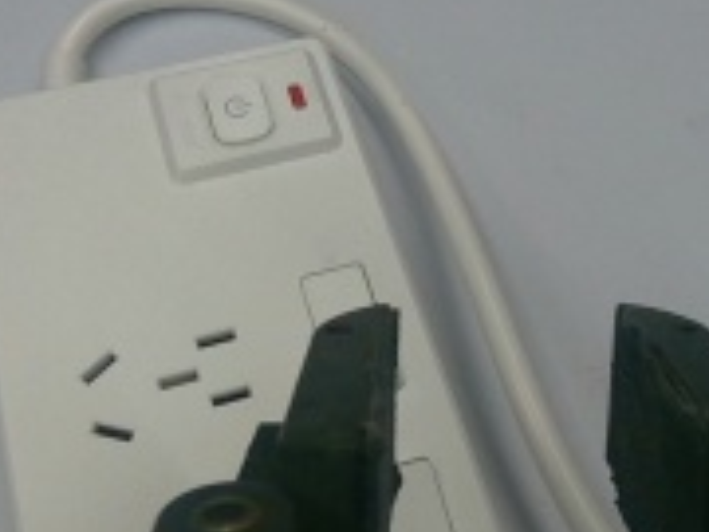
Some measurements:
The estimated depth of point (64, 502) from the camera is 16.0 cm.
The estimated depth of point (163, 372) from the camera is 17.1 cm.
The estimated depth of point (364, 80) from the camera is 22.2 cm.
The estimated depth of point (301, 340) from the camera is 17.4 cm.
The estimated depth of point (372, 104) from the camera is 22.7 cm.
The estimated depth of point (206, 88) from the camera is 19.9 cm.
